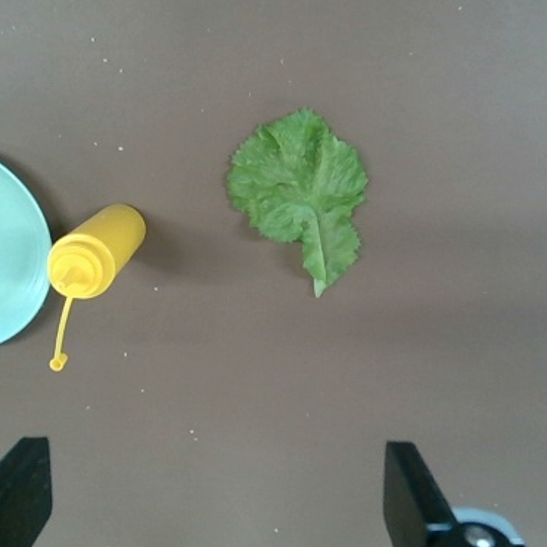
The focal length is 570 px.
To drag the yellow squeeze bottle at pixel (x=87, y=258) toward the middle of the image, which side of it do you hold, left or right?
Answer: Right
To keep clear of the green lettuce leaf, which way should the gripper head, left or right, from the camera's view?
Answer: Left
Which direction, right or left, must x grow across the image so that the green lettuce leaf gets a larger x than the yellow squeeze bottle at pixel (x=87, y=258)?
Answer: Right
